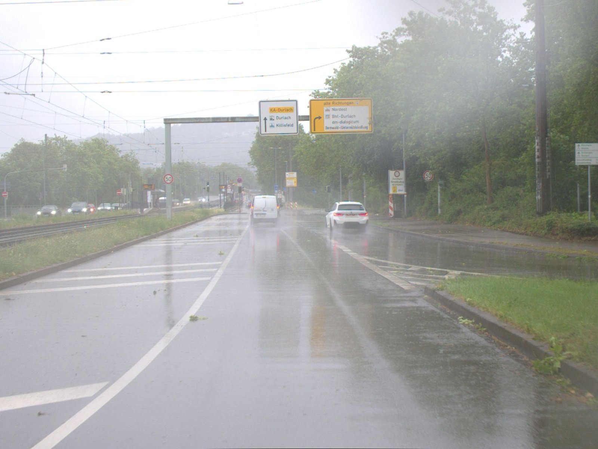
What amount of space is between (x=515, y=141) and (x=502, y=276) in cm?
5586

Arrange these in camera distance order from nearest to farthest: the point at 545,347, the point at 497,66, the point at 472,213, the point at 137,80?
the point at 545,347
the point at 497,66
the point at 472,213
the point at 137,80

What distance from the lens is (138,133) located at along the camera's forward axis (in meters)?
73.6

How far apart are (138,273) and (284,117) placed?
4847 centimetres

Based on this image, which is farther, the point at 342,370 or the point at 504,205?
the point at 342,370

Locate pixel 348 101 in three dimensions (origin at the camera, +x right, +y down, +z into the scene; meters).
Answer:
(2.88, -7.02, 73.82)

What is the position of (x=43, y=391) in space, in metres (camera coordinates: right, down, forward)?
(-2.04, 1.33, 10.25)

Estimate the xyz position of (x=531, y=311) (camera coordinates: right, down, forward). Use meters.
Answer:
(2.77, 1.03, 15.24)

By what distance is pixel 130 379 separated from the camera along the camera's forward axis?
10.9 m

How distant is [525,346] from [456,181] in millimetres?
61847

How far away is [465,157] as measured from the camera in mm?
71409

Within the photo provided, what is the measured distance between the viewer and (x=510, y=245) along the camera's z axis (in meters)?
40.1

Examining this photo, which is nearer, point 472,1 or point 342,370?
point 472,1

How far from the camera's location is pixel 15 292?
20.9 metres

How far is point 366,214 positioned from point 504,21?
11735 millimetres

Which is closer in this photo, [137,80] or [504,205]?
[504,205]

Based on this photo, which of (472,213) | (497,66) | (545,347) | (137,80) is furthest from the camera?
(137,80)

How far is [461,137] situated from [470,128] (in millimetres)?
755

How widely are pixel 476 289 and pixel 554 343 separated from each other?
5.86 m

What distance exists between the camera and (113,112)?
240 ft

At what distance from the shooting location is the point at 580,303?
17.2m

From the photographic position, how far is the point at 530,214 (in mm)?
54251

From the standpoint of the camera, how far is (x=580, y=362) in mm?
11118
